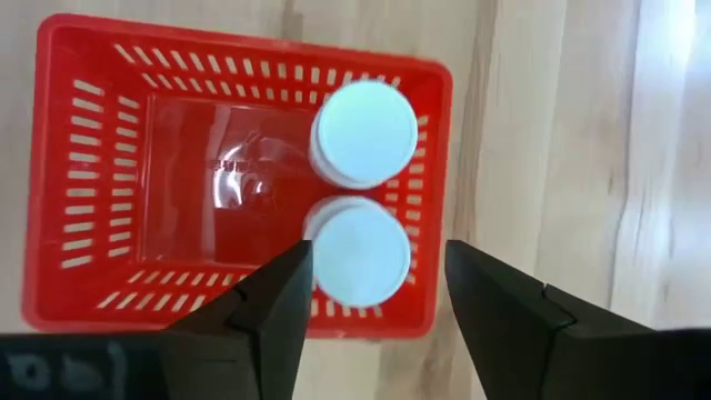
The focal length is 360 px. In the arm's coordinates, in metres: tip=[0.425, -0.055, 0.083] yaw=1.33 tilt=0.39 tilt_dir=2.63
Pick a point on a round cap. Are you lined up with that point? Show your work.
Round cap: at (367, 120)
Where the gripper would land: (386, 259)
Gap right in the image ≈ -0.003 m
Gap up in the image ≈ 0.047 m
Image right, in the arm's axes = (cos(yaw), sin(yaw)) = (cos(1.33), sin(1.33)) = (0.238, 0.971)
Image up, in the arm's axes = (-sin(yaw), cos(yaw)) = (-0.971, 0.238)
Move = gap right × image right + gap up × image up = -0.003 × (0.238, 0.971) + 0.047 × (-0.971, 0.238) = (-0.046, 0.008) m
Target = tip + move = (0.425, -0.055) + (-0.046, 0.008) = (0.379, -0.047) m
Distance to move = √((-0.046)² + 0.008²) = 0.047 m
Lined up (within 0.02 m)? 0.047 ≥ 0.02, so no
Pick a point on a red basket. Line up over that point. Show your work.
Red basket: at (176, 187)
Where the gripper would land: (386, 259)
Gap right in the image ≈ -0.092 m
Gap up in the image ≈ 0.025 m
Image right, in the arm's axes = (cos(yaw), sin(yaw)) = (cos(1.33), sin(1.33)) = (0.238, 0.971)
Image up, in the arm's axes = (-sin(yaw), cos(yaw)) = (-0.971, 0.238)
Move = gap right × image right + gap up × image up = -0.092 × (0.238, 0.971) + 0.025 × (-0.971, 0.238) = (-0.046, -0.083) m
Target = tip + move = (0.425, -0.055) + (-0.046, -0.083) = (0.379, -0.138) m
Distance to move = √((-0.046)² + (-0.083)²) = 0.095 m
Already lined up (within 0.02 m)? 0.095 ≥ 0.02, so no
